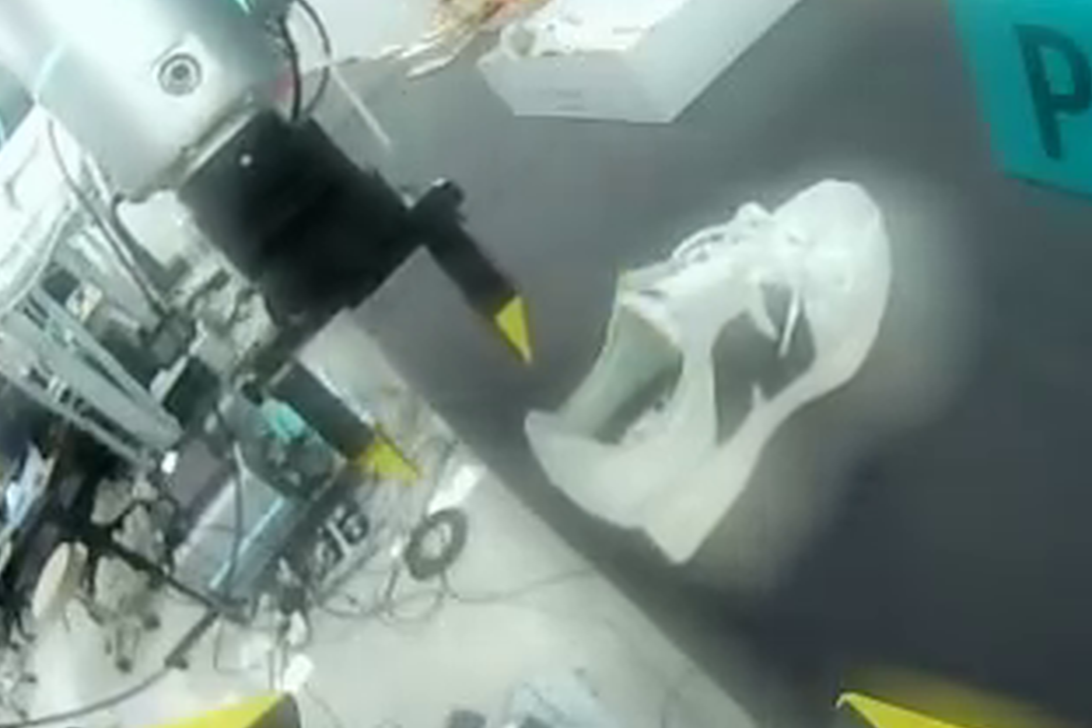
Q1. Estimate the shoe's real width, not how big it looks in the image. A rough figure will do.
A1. 122 mm

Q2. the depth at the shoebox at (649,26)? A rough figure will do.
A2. 699 mm

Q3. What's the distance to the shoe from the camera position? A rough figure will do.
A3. 400 mm

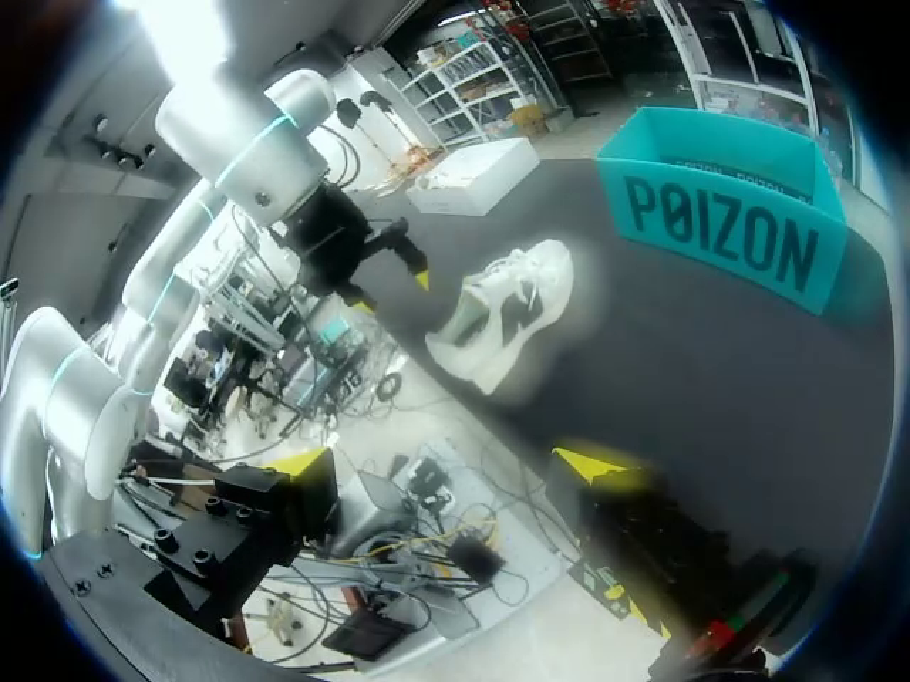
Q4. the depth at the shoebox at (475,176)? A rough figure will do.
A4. 700 mm

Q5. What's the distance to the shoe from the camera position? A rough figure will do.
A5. 399 mm

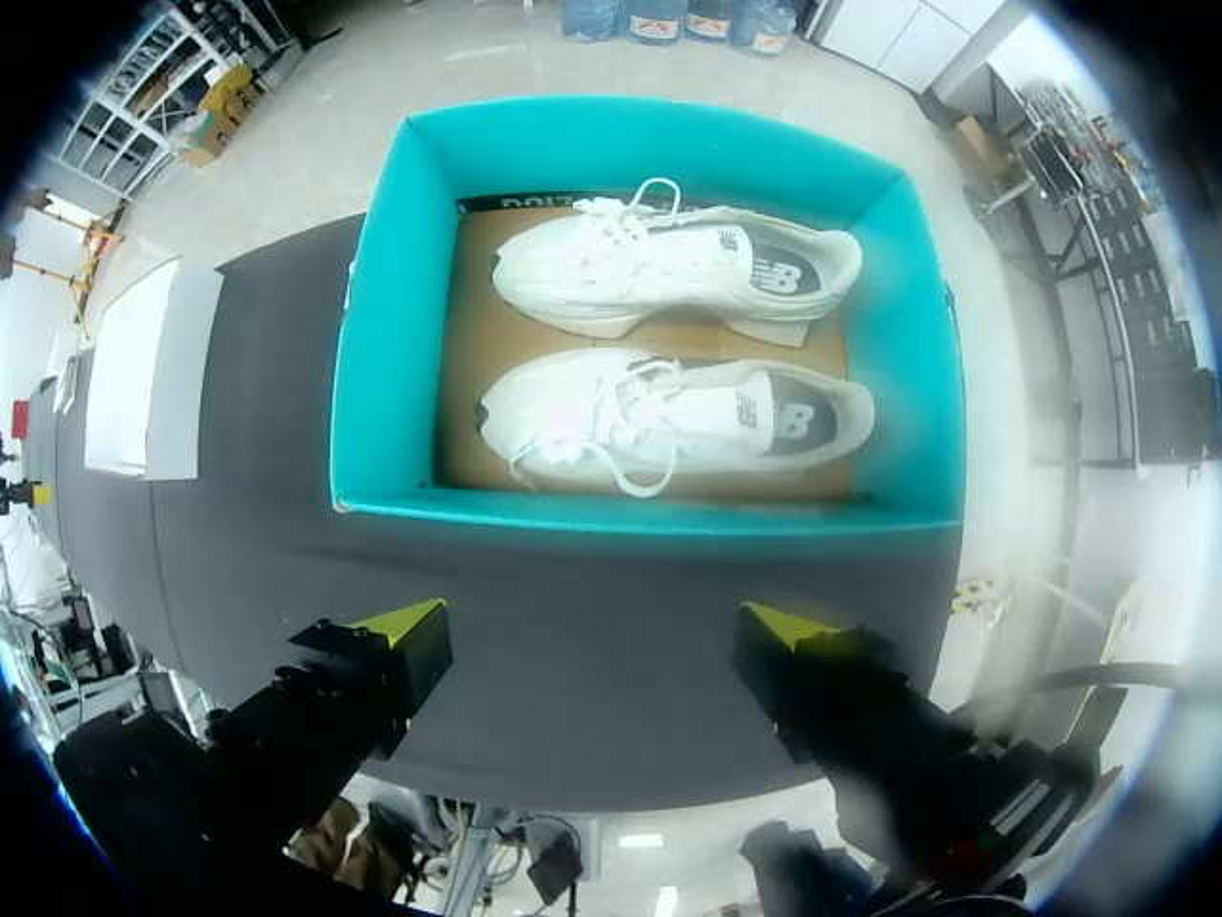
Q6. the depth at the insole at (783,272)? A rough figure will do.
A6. 291 mm

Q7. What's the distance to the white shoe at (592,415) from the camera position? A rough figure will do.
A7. 258 mm

